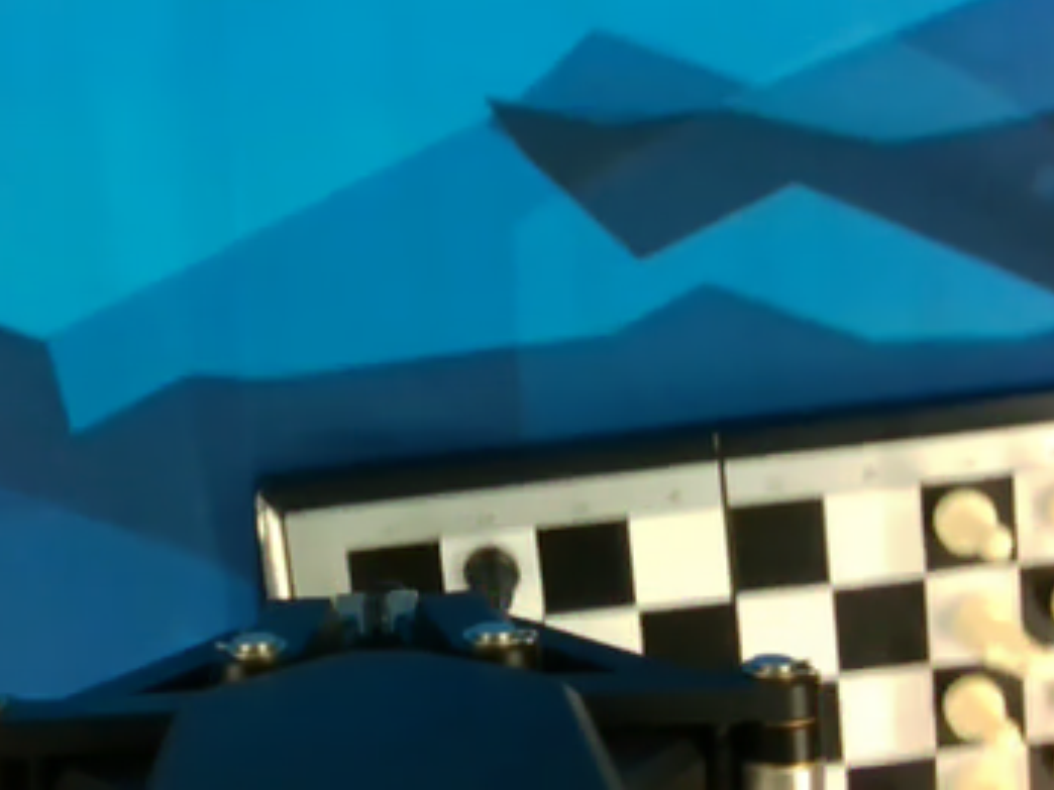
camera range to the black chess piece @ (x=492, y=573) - 33 cm
